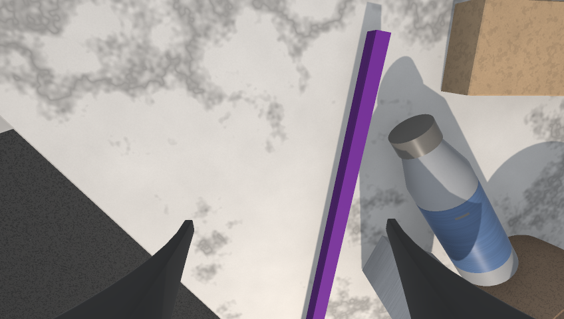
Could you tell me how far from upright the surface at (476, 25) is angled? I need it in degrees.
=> 0
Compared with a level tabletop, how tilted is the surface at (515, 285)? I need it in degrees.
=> 87
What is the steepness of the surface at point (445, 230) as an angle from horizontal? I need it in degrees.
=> 54
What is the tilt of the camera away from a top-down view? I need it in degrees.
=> 20
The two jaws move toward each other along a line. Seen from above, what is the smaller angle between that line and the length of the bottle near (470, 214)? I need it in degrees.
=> 56
